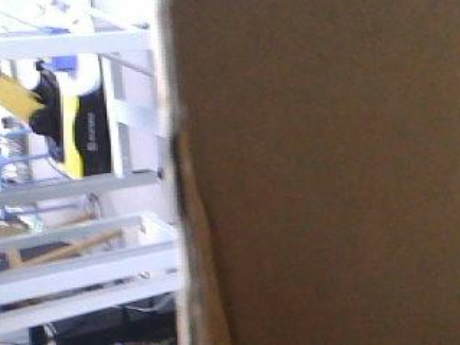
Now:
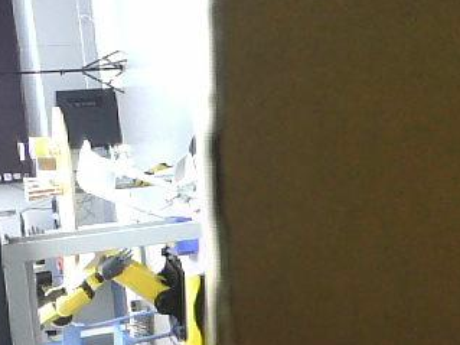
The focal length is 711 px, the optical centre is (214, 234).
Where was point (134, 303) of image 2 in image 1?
[5, 120]
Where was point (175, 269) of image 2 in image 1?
[50, 86]
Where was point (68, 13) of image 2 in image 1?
out of view
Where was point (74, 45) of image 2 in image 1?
out of view
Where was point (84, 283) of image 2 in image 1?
out of view
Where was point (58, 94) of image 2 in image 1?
out of view
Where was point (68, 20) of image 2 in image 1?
out of view
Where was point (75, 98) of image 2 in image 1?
out of view
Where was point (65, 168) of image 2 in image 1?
out of view
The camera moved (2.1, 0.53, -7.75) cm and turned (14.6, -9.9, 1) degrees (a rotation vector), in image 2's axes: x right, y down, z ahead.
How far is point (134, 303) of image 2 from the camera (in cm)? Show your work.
In image 1: (5, 120)
Lens distortion: small
Without the rotation = (5, 120) rotated by (-14.6, 9.9, -1) degrees = (135, 306)
Shift in y = 306 − 303 = 3 px, too small to triangulate
Estimated depth ≈ 516.3 cm
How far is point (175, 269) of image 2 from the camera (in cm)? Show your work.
In image 1: (50, 86)
Lens distortion: small
Without the rotation = (50, 86) rotated by (-14.6, 9.9, -1) degrees = (177, 273)
Shift in y = 273 − 269 = 4 px, too small to triangulate
Estimated depth ≈ 365.9 cm
